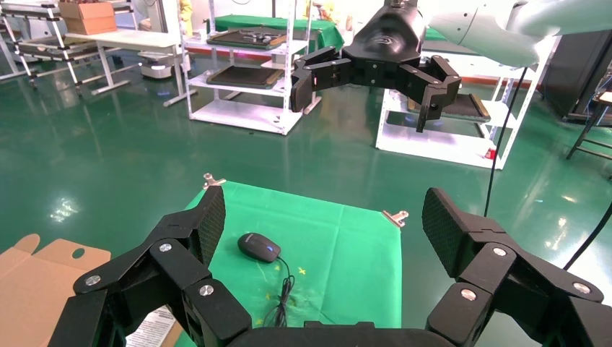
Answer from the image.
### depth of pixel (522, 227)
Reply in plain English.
Pixel (522, 227) has a depth from the camera of 66.0 in.

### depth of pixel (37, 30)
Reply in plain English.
Pixel (37, 30) has a depth from the camera of 123.0 in.

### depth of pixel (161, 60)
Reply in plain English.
Pixel (161, 60) has a depth from the camera of 136.3 in.

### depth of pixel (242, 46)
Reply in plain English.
Pixel (242, 46) has a depth from the camera of 82.6 in.

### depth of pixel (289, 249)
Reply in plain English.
Pixel (289, 249) has a depth from the camera of 28.3 in.

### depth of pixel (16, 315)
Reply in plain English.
Pixel (16, 315) has a depth from the camera of 22.1 in.

